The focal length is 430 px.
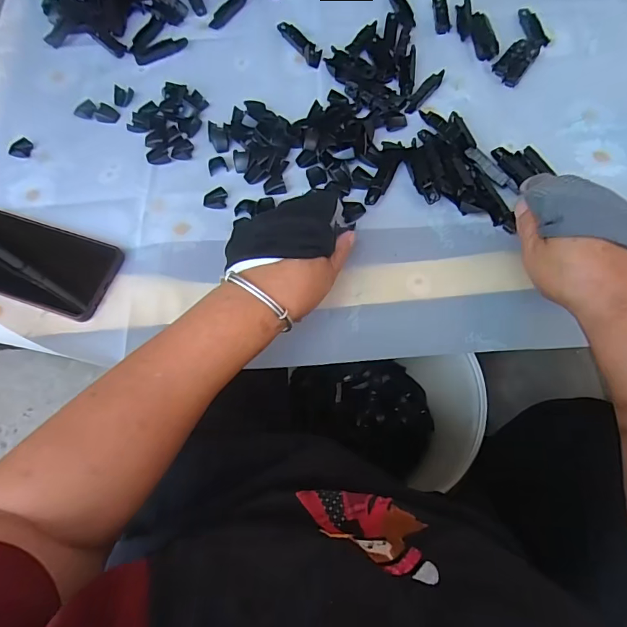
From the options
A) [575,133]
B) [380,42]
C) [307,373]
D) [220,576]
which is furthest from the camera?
[307,373]

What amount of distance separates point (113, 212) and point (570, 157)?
0.455m

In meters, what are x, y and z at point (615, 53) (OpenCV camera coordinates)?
(0.332, -0.285, 0.476)

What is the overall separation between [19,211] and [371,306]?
369 millimetres

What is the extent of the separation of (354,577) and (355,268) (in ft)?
0.833

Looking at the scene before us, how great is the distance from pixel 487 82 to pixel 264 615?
1.707ft

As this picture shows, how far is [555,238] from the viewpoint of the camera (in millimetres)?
314

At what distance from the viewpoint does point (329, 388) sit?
740 millimetres

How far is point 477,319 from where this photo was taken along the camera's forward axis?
0.381 metres

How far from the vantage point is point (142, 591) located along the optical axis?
19.7 centimetres

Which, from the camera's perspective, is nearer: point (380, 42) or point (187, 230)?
point (187, 230)

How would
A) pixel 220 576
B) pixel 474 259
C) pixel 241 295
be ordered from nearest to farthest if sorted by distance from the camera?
pixel 220 576 → pixel 241 295 → pixel 474 259

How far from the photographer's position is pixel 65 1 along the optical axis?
0.551 meters

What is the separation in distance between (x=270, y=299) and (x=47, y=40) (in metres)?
0.482

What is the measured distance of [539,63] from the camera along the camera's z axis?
1.561 ft

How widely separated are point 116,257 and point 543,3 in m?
0.562

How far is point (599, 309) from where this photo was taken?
289mm

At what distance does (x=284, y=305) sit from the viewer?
1.026 ft

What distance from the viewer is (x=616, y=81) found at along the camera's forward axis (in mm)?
467

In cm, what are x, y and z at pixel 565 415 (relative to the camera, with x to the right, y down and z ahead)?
(27.3, 11.1, 47.0)

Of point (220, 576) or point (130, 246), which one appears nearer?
point (220, 576)

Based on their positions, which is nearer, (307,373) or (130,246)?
(130,246)

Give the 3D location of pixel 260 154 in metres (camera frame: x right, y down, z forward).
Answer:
(-0.054, -0.162, 0.442)
